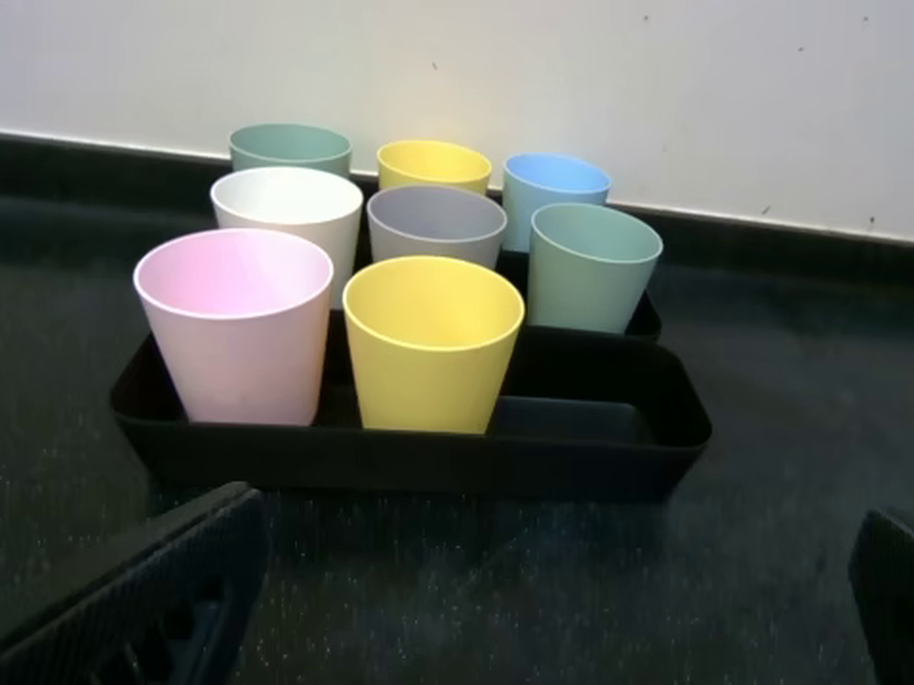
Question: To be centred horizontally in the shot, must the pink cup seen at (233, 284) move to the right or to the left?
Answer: right

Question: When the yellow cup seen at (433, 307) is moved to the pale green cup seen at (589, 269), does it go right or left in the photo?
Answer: right

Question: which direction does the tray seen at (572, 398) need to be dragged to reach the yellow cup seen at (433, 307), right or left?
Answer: left

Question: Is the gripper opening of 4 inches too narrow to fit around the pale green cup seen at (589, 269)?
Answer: nope

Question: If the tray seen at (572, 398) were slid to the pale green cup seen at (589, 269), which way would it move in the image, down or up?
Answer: up

